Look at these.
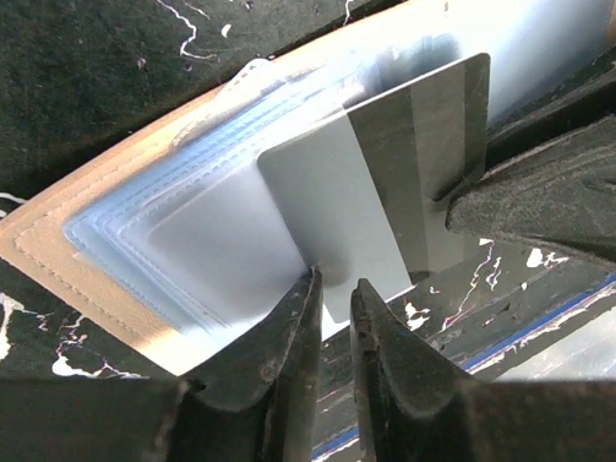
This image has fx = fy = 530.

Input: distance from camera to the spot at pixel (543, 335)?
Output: 32.7 cm
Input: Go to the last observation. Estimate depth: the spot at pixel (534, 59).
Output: 12.9 cm
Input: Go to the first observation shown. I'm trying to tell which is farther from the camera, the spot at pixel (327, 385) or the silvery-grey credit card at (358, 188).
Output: the spot at pixel (327, 385)
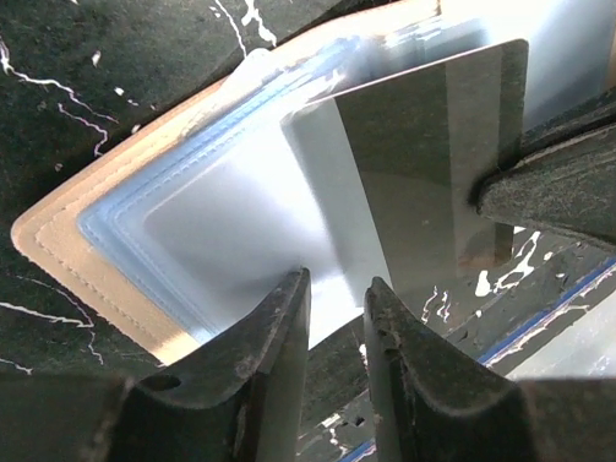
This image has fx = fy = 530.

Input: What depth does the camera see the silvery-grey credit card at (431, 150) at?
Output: 12.8 cm
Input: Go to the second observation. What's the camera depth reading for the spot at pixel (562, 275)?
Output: 30.0 cm
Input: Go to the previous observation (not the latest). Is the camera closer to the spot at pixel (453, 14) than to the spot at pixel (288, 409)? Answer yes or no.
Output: no
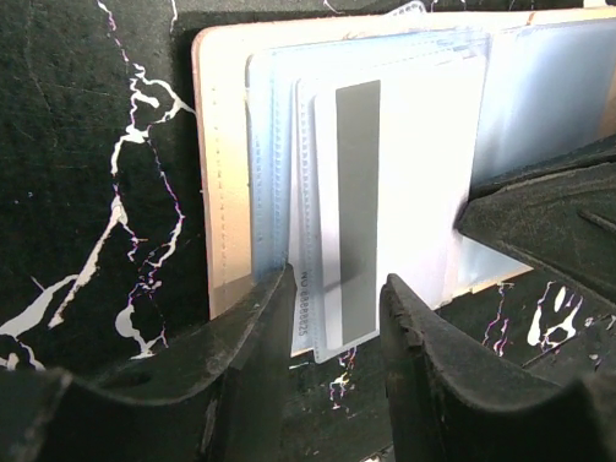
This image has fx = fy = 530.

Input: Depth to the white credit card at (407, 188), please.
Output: 15.5 cm
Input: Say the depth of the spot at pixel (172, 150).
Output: 12.6 cm
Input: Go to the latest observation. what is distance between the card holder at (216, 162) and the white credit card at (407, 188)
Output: 5.9 cm
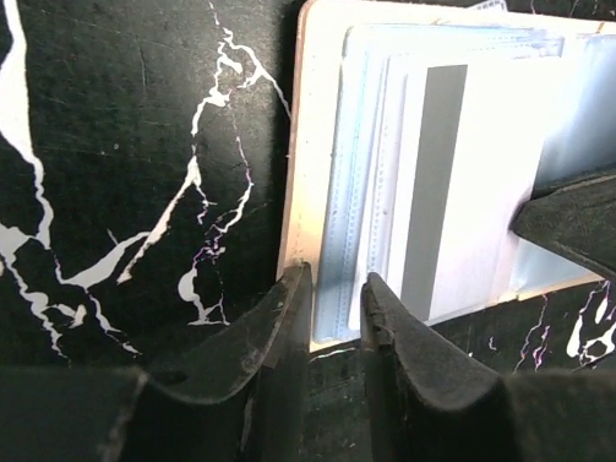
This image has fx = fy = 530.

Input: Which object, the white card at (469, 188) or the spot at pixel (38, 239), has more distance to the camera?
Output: the white card at (469, 188)
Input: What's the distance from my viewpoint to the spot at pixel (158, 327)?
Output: 14.6 cm
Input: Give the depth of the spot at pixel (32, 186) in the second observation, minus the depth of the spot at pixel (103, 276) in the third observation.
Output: -2.8 cm
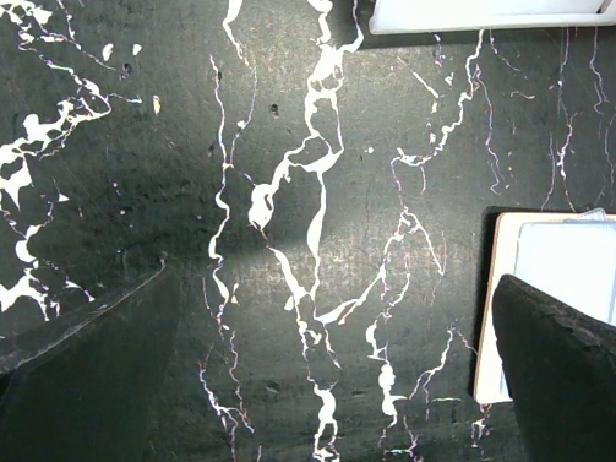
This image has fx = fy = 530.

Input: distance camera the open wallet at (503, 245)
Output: 26.7 cm
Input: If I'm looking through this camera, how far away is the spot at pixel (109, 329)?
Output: 10.7 cm
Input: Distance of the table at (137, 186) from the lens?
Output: 23.7 cm
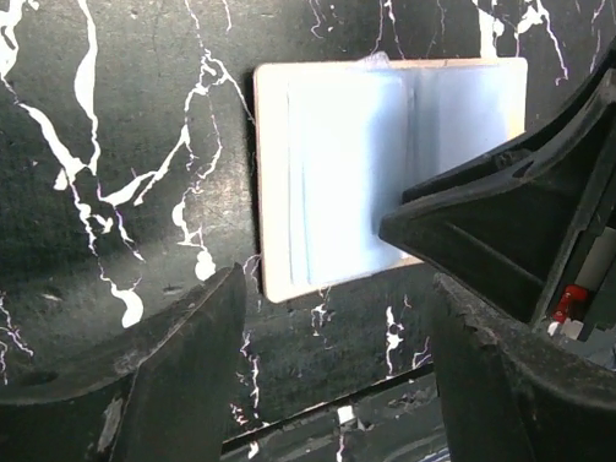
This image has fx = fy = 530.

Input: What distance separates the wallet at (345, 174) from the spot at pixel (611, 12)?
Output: 20.7 cm
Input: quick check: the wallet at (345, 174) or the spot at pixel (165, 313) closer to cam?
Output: the spot at pixel (165, 313)
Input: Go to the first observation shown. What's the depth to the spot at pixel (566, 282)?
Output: 28.4 cm
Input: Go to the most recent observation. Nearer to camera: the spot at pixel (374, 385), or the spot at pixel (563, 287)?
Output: the spot at pixel (563, 287)
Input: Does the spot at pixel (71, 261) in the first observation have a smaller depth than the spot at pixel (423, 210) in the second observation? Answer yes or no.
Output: yes
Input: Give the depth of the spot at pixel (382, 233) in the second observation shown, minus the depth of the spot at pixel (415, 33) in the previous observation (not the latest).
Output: -9.5 cm
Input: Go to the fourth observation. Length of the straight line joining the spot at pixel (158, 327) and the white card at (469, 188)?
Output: 10.0 cm
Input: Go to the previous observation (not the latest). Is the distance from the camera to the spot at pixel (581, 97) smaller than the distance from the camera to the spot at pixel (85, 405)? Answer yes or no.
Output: no
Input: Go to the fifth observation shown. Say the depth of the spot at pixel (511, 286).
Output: 13.0 cm
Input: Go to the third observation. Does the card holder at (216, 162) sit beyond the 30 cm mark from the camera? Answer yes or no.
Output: no
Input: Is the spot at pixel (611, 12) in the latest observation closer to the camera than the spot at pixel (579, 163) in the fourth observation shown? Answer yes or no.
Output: no
